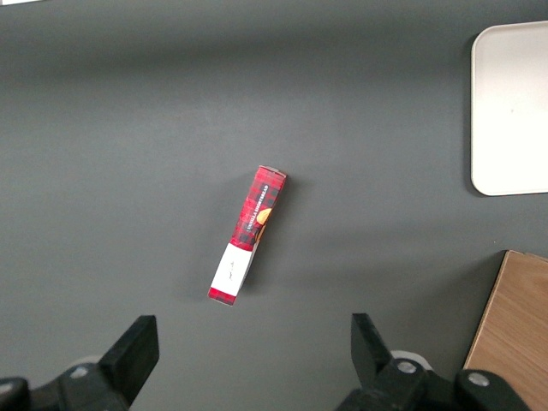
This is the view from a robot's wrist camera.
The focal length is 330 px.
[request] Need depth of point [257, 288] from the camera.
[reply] About 573 mm from the camera.
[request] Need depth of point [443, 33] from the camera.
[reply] About 509 mm from the camera.
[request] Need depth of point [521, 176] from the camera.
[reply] About 535 mm from the camera.
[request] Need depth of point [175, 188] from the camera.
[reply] About 554 mm from the camera.
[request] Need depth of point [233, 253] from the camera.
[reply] About 488 mm from the camera.
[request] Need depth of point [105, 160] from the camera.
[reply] About 552 mm from the camera.
